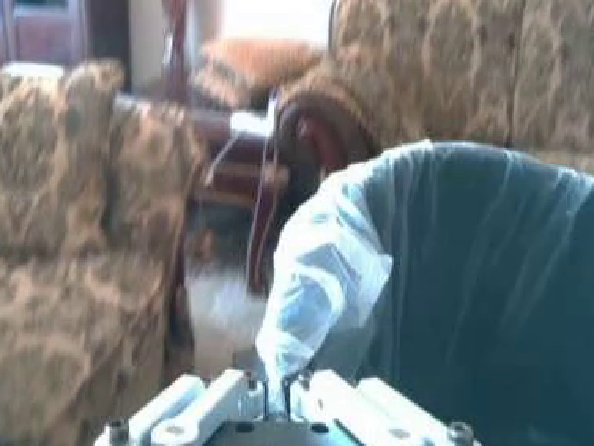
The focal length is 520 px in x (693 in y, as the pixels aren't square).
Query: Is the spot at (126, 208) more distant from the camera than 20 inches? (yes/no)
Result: Yes
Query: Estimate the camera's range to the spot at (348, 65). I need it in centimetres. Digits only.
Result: 184
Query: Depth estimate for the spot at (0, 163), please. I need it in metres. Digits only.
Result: 1.21
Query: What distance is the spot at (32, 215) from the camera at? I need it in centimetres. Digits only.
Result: 118
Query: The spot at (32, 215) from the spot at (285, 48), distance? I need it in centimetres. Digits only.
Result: 134
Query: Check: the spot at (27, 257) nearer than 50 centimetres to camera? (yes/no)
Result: No
